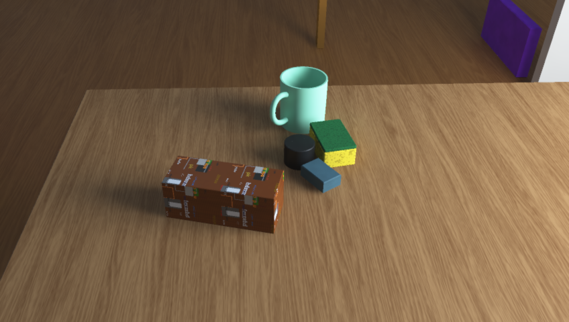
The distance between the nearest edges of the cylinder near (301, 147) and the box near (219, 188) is 9 centimetres.
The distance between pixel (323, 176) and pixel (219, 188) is 18 centimetres.
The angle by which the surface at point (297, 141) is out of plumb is 90 degrees.
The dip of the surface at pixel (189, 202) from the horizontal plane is 90 degrees.
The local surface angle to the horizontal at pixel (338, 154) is 88 degrees.
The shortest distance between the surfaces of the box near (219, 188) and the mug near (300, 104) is 17 centimetres.
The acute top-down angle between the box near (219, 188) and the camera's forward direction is 79 degrees.
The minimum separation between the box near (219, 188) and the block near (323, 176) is 7 centimetres.
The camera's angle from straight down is 53 degrees.
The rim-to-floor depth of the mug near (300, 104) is 9 centimetres.
